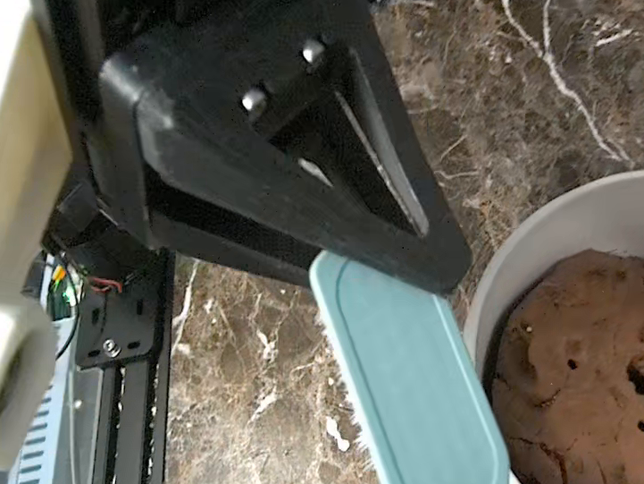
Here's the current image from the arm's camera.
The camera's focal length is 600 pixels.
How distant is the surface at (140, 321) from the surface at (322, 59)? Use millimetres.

about 442 mm

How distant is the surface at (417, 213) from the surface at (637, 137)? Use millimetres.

about 464 mm

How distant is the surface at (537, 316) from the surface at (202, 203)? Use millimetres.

about 220 mm

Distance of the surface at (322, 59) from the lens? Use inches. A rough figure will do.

about 6 in

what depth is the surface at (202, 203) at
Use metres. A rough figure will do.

about 0.18 m

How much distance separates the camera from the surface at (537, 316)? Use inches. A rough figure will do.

about 13 in

